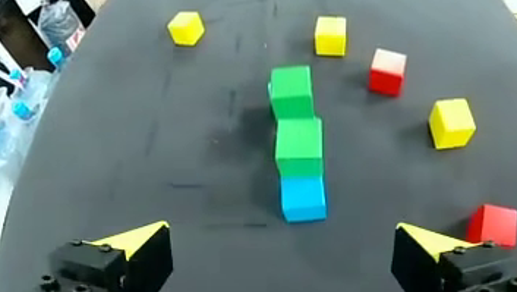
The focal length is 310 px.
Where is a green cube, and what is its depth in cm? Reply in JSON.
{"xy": [298, 134], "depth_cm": 20.2}
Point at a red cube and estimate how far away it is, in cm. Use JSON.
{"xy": [388, 65], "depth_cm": 26.3}
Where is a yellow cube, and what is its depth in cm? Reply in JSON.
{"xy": [450, 119], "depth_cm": 22.2}
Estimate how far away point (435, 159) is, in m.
0.24
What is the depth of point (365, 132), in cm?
26.2
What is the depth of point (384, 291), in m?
0.18
